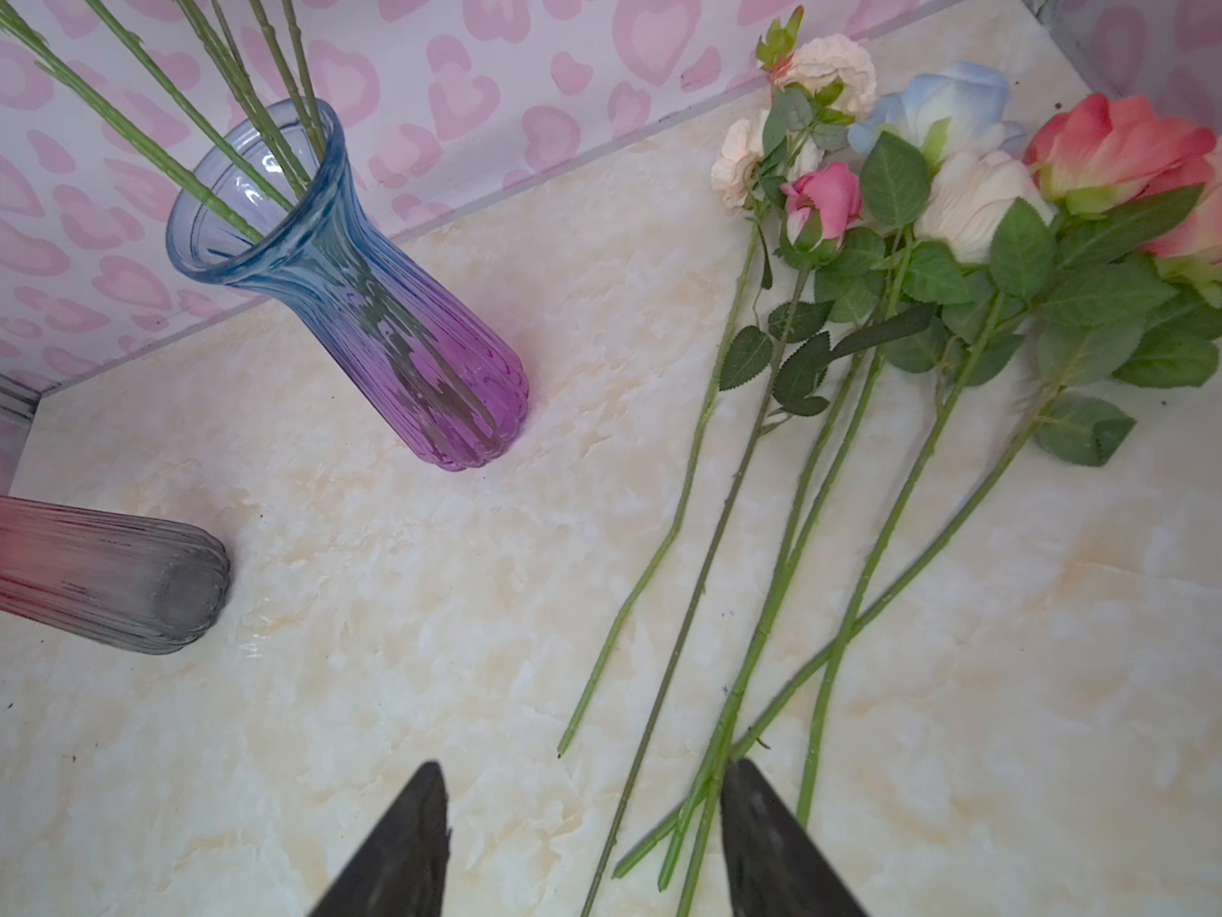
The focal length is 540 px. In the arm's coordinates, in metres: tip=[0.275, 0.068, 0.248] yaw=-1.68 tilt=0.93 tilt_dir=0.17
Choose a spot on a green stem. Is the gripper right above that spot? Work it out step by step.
Green stem: pixel (705, 419)
Going straight down, the gripper lands at: (724, 754)
Offset right in the picture ≈ 0.010 m (measured in the arm's xy plane; from this camera angle, the point appears left of the landing spot)
Offset up in the picture ≈ 0.195 m
Picture right, in the arm's axes = (cos(yaw), sin(yaw)) = (cos(-1.68), sin(-1.68)) = (-0.109, -0.994)
Picture up, in the arm's axes = (-sin(yaw), cos(yaw)) = (0.994, -0.109)
Move = offset right × picture right + offset up × picture up = 0.010 × (-0.109, -0.994) + 0.195 × (0.994, -0.109) = (0.193, -0.031) m
Goal = tip + move = (0.275, 0.068) + (0.193, -0.031) = (0.468, 0.037) m
Distance to move = √(0.193² + (-0.031)²) = 0.195 m
Lined up (within 0.02 m)? 0.195 ≥ 0.02, so no
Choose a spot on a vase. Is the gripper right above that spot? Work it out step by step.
Vase: pixel (437, 372)
Going straight down, the gripper lands at: (724, 754)
Offset right in the picture ≈ -0.141 m
Offset up in the picture ≈ 0.206 m
Picture right, in the arm's axes = (cos(yaw), sin(yaw)) = (cos(-1.68), sin(-1.68)) = (-0.109, -0.994)
Picture up, in the arm's axes = (-sin(yaw), cos(yaw)) = (0.994, -0.109)
Move = offset right × picture right + offset up × picture up = -0.141 × (-0.109, -0.994) + 0.206 × (0.994, -0.109) = (0.220, 0.118) m
Goal = tip + move = (0.275, 0.068) + (0.220, 0.118) = (0.495, 0.186) m
Distance to move = √(0.220² + 0.118²) = 0.250 m
Lined up (within 0.02 m)? 0.250 ≥ 0.02, so no
